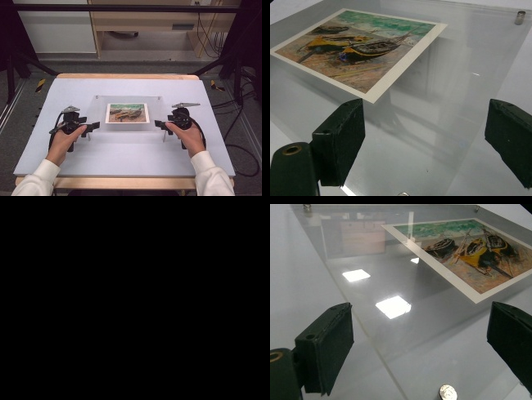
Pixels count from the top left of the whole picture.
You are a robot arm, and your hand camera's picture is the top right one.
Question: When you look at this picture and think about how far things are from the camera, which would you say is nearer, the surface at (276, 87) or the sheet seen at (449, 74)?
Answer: sheet seen at (449, 74)

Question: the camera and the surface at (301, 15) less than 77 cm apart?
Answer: yes

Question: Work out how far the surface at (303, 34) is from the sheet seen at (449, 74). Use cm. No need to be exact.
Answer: 20

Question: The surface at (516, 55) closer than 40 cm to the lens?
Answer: yes

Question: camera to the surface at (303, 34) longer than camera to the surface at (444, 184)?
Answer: yes

